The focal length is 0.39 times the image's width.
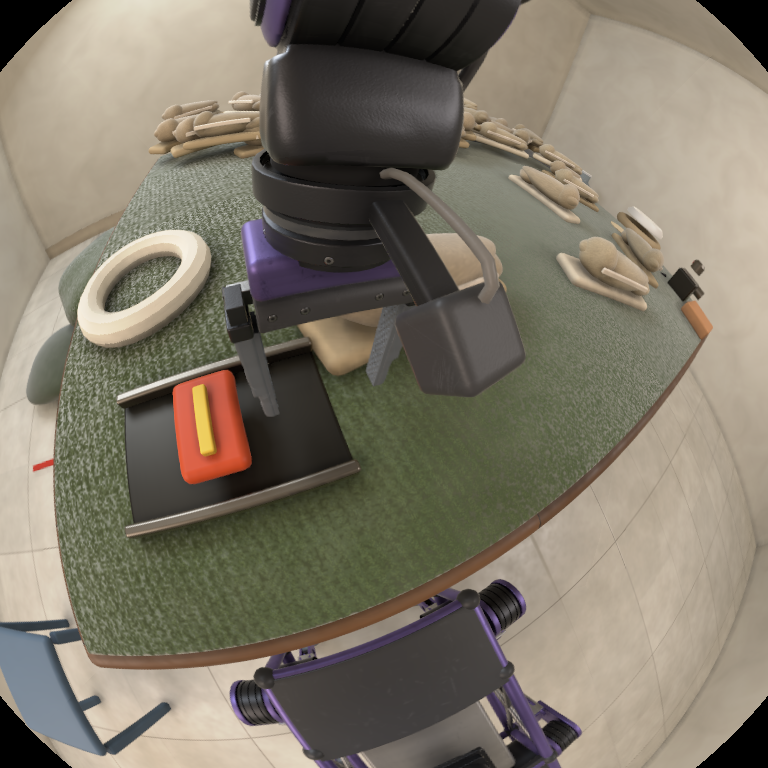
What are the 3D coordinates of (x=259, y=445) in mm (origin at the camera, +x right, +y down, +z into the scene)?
(-108, 53, 239)

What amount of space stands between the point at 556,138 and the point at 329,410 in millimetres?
3863

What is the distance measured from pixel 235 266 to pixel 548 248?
605mm

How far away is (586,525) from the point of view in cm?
93.6

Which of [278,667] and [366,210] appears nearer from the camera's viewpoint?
[366,210]

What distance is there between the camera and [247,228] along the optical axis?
10.7 cm

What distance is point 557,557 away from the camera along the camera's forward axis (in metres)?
0.860

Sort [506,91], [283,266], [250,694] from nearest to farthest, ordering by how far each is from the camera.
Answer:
[283,266] → [250,694] → [506,91]

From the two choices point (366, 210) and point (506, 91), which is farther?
point (506, 91)

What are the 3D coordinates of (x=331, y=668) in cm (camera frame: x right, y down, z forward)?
(-6.6, 36.0, 25.1)

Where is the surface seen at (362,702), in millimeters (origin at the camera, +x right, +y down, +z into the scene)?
(-28, 413, 226)

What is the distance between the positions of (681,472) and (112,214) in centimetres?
446.9

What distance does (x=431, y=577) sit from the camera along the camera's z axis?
20.7cm

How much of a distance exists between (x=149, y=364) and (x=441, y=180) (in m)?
0.739

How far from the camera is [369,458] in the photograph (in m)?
0.253

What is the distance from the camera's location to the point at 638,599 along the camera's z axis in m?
0.753

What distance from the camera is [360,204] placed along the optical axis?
0.251 feet

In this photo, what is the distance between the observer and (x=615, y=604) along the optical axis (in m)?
0.750

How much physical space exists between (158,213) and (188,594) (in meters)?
0.650

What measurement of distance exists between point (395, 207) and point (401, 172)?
0.039 feet

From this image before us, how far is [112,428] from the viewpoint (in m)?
0.214

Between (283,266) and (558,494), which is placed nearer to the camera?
(283,266)

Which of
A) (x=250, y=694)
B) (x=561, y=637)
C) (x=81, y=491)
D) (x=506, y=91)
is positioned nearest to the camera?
(x=81, y=491)
